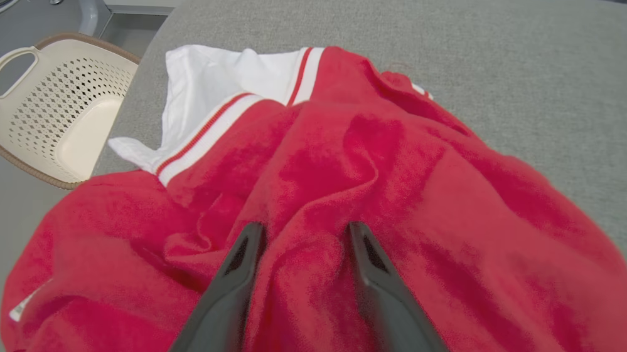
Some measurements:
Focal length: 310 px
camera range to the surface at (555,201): 12.2 centimeters
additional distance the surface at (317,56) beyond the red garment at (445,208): 7.4 centimeters
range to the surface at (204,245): 12.4 centimeters
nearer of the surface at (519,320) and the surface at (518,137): the surface at (519,320)
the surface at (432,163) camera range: 12.4 centimeters
